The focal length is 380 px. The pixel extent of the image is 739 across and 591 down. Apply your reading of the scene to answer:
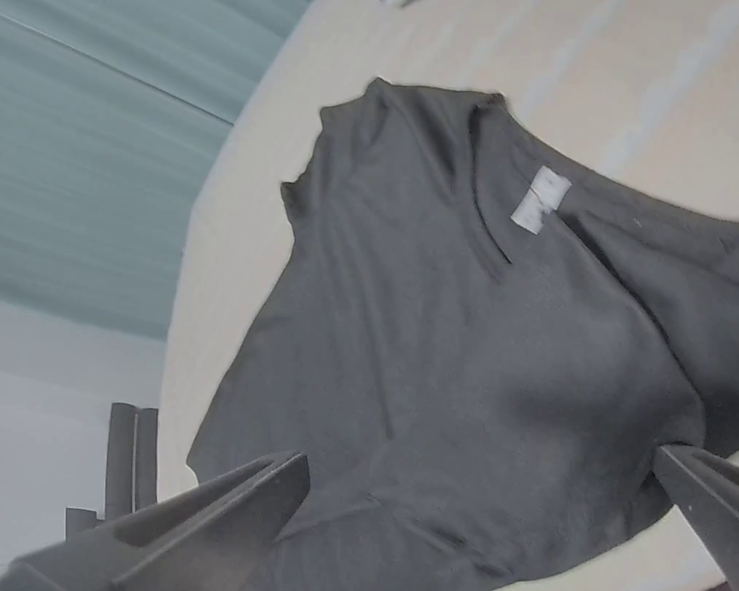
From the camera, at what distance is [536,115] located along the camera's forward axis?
0.611ft

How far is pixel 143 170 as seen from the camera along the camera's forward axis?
1625 mm

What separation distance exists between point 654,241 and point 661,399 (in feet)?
0.201

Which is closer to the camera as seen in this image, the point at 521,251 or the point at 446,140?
the point at 521,251

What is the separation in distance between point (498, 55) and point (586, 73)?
0.277ft

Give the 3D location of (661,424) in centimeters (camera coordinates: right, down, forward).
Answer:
(9.4, 4.6, 9.7)

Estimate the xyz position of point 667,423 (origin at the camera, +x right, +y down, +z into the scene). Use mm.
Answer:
(95, 45, 96)

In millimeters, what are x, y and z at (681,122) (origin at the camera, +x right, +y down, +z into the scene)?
(131, -76, 116)

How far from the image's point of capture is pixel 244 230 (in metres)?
0.658

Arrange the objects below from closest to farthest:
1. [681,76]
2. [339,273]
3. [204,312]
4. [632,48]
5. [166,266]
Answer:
[681,76] < [632,48] < [339,273] < [204,312] < [166,266]

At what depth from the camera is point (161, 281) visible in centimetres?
218.9

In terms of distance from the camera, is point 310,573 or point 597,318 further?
point 310,573

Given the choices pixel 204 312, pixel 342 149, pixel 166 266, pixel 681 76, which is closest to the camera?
pixel 681 76

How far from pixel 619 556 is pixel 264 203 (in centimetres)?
60.6

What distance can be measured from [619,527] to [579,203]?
0.137 metres

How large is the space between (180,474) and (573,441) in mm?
801

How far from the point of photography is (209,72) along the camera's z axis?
4.469 feet

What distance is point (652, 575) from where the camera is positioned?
0.092 meters

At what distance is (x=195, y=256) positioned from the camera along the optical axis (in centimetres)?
109.5

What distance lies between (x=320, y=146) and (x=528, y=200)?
309mm

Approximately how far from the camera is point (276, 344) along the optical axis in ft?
1.275

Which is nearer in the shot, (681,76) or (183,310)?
(681,76)

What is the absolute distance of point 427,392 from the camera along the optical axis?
0.199 meters
